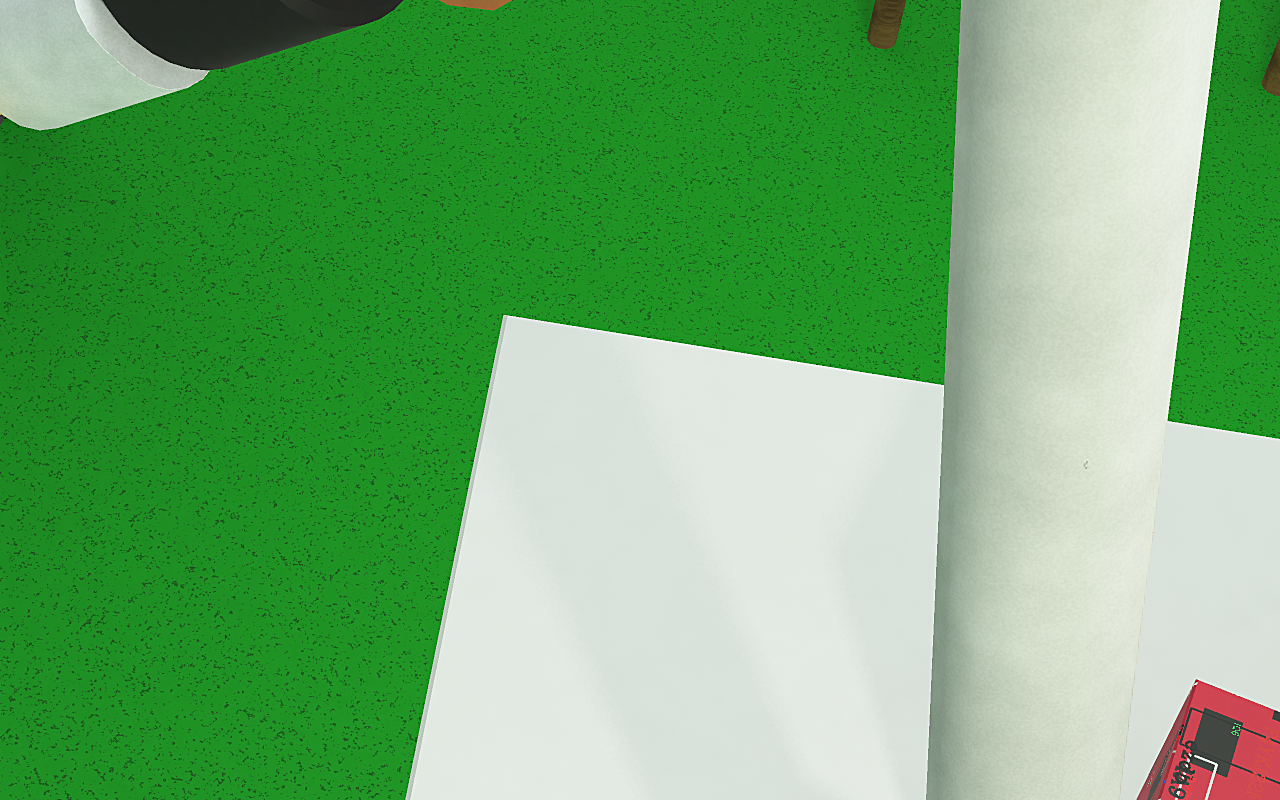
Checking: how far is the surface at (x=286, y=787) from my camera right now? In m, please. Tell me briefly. Roughly 1.75 meters from the viewpoint.
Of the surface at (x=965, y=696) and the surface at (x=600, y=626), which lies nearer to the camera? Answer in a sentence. It looks like the surface at (x=965, y=696) is nearer.
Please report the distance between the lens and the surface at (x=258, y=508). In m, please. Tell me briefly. 1.91 meters.
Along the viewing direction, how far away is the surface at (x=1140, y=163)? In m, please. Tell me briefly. Somewhere near 0.48 meters.
